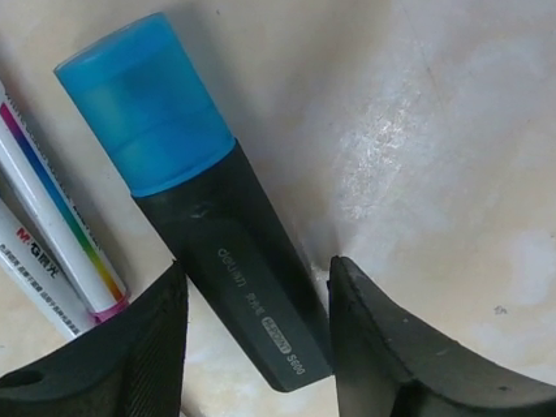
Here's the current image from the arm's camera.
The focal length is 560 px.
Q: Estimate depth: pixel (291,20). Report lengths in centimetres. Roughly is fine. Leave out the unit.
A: 12
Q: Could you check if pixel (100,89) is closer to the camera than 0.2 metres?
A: Yes.
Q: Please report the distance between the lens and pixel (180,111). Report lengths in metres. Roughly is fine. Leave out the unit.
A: 0.12
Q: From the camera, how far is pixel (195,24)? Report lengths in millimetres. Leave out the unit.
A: 123
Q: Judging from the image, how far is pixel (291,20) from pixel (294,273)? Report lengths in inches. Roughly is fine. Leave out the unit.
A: 2
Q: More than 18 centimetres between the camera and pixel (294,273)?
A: No.
